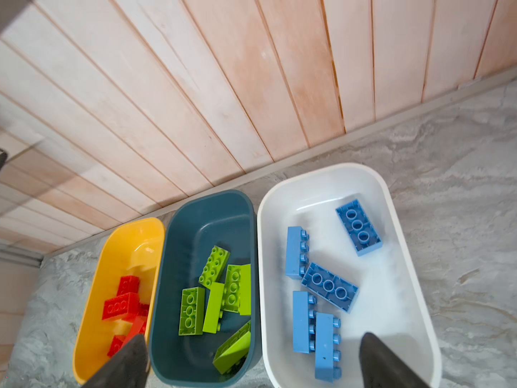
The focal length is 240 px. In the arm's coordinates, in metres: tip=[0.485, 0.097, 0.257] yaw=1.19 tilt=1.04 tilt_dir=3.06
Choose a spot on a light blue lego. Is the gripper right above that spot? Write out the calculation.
Light blue lego: at (327, 372)
Spot straight below the gripper: (347, 350)
Offset right in the picture ≈ -0.020 m
Offset up in the picture ≈ -0.020 m
Picture right, in the arm's axes = (cos(yaw), sin(yaw)) = (cos(1.19), sin(1.19)) = (0.372, 0.928)
Picture up, in the arm's axes = (-sin(yaw), cos(yaw)) = (-0.928, 0.372)
Move = offset right × picture right + offset up × picture up = -0.020 × (0.372, 0.928) + (-0.020) × (-0.928, 0.372) = (0.011, -0.026) m
New position = tip + move = (0.485, 0.097) + (0.011, -0.026) = (0.496, 0.071) m
Length of the move = √(0.011² + (-0.026)²) = 0.028 m
Lined up (within 0.02 m)? 0.028 ≥ 0.02, so no
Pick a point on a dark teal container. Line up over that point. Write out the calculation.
Dark teal container: at (215, 220)
Spot straight below the gripper: (347, 350)
Offset right in the picture ≈ -0.200 m
Offset up in the picture ≈ 0.198 m
Picture right, in the arm's axes = (cos(yaw), sin(yaw)) = (cos(1.19), sin(1.19)) = (0.372, 0.928)
Picture up, in the arm's axes = (-sin(yaw), cos(yaw)) = (-0.928, 0.372)
Move = offset right × picture right + offset up × picture up = -0.200 × (0.372, 0.928) + 0.198 × (-0.928, 0.372) = (-0.258, -0.112) m
New position = tip + move = (0.485, 0.097) + (-0.258, -0.112) = (0.227, -0.015) m
Length of the move = √((-0.258)² + (-0.112)²) = 0.281 m
Lined up to begin with (within 0.02 m)? 0.281 ≥ 0.02, so no
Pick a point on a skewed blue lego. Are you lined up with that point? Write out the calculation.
Skewed blue lego: at (298, 237)
Spot straight below the gripper: (347, 350)
Offset right in the picture ≈ -0.038 m
Offset up in the picture ≈ 0.129 m
Picture right, in the arm's axes = (cos(yaw), sin(yaw)) = (cos(1.19), sin(1.19)) = (0.372, 0.928)
Picture up, in the arm's axes = (-sin(yaw), cos(yaw)) = (-0.928, 0.372)
Move = offset right × picture right + offset up × picture up = -0.038 × (0.372, 0.928) + 0.129 × (-0.928, 0.372) = (-0.134, 0.013) m
New position = tip + move = (0.485, 0.097) + (-0.134, 0.013) = (0.351, 0.110) m
Length of the move = √((-0.134)² + 0.013²) = 0.135 m
Lined up (within 0.02 m)? 0.135 ≥ 0.02, so no
